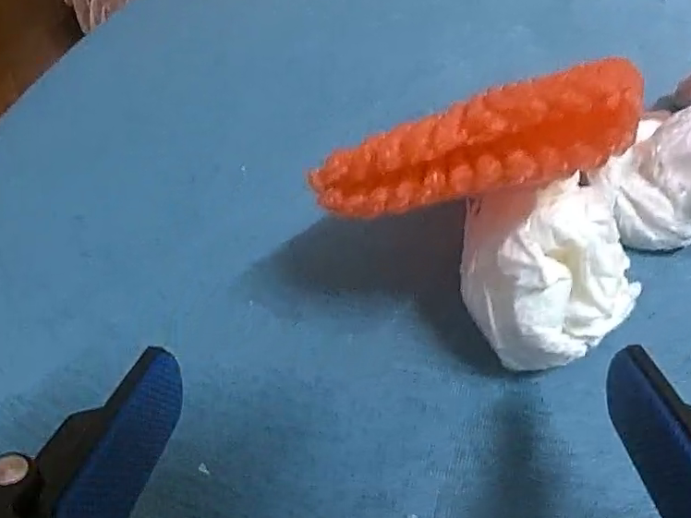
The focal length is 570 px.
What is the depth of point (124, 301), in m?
0.166
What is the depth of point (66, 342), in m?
0.154
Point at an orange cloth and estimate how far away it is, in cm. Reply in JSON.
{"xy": [541, 129], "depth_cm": 10.4}
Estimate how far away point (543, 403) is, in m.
0.144
